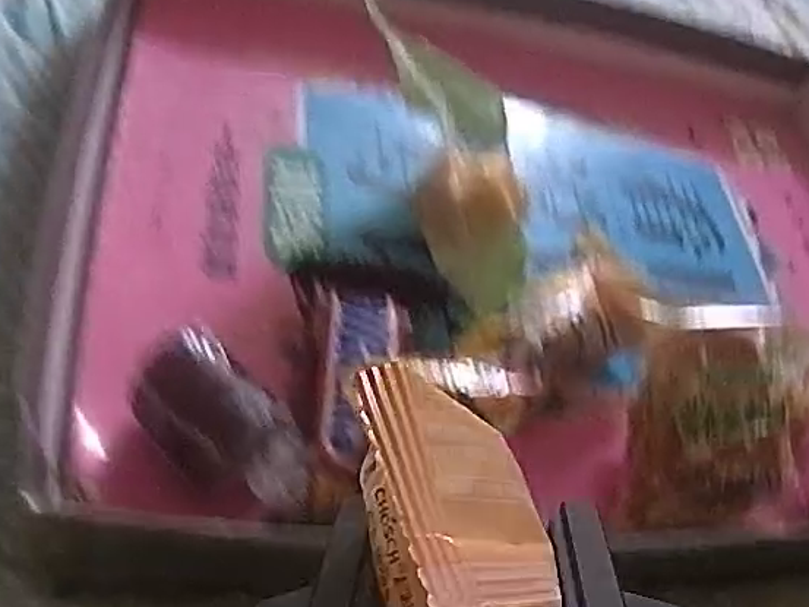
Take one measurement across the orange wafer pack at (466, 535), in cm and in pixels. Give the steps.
Physical size ≈ 2.1 cm
Edges: (376, 554), (541, 521)
Size in pixels = √((541 - 376)² + (554 - 521)²) = 168 px
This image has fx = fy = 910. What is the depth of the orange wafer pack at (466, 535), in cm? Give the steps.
Depth = focal length · physical size / size in pixels = 910 · 2.1 / 168 = 11.4 cm
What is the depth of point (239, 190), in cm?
25.3
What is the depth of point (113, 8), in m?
0.247
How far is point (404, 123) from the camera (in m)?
0.298
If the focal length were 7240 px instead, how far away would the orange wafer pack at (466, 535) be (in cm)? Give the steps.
Depth = focal length · physical size / size in pixels = 7240 · 2.1 / 168 = 90.5 cm
